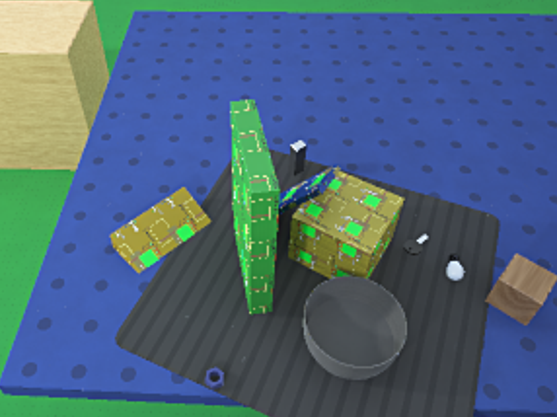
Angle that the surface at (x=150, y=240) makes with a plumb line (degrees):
64
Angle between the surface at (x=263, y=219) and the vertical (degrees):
0
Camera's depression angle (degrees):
49
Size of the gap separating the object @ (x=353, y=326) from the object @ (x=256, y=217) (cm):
4
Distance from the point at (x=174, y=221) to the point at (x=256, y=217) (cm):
25
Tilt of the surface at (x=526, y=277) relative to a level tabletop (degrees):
0
